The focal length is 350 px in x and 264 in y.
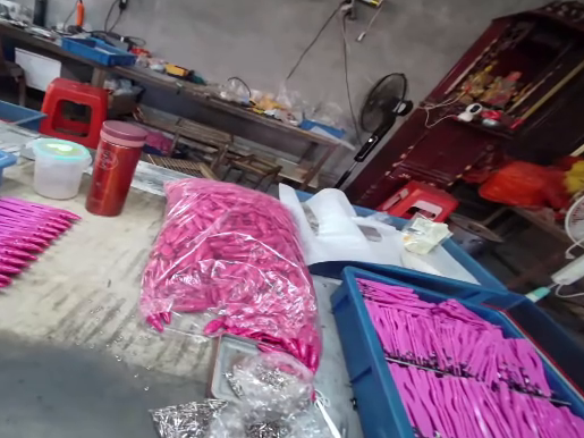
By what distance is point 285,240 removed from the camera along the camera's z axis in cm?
52.1

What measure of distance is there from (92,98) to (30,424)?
6.668 ft

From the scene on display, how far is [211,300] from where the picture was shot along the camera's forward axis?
0.432 m

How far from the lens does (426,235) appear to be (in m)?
0.930

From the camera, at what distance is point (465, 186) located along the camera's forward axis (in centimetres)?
339.5

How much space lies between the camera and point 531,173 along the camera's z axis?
2.410 metres

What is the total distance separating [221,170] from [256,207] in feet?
5.931

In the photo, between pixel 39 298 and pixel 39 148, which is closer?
pixel 39 298

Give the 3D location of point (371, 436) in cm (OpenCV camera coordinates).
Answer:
(8.0, 29.2, 35.8)

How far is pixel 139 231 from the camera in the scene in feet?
1.794

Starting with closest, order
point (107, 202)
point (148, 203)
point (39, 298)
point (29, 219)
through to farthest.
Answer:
1. point (39, 298)
2. point (29, 219)
3. point (107, 202)
4. point (148, 203)

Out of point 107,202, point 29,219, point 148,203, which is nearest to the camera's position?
point 29,219

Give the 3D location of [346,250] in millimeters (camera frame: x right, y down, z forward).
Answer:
(88, 72, 616)

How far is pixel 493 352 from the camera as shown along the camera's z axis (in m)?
0.480

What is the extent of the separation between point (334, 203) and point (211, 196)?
32.6 cm

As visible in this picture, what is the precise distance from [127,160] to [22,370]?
1.215ft

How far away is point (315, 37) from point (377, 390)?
2714 mm

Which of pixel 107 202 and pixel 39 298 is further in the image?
pixel 107 202

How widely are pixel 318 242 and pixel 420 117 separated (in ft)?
7.616

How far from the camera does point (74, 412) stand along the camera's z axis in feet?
0.825

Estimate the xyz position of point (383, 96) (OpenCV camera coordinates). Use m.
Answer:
(0.541, -0.995, 2.417)

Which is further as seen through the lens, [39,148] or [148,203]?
[148,203]

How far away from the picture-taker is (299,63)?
100.41 inches
